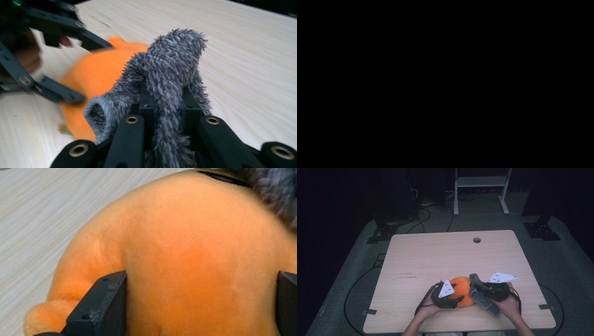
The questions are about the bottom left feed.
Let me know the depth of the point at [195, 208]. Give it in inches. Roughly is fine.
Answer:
About 4in
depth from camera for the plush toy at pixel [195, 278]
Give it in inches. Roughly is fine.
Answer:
About 3in
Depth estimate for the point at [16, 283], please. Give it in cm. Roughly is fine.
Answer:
About 23cm
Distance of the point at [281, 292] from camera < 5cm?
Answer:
Nope
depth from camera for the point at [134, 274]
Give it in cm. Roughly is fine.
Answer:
About 9cm
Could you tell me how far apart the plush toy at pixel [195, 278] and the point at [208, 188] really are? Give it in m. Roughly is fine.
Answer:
About 0.03m
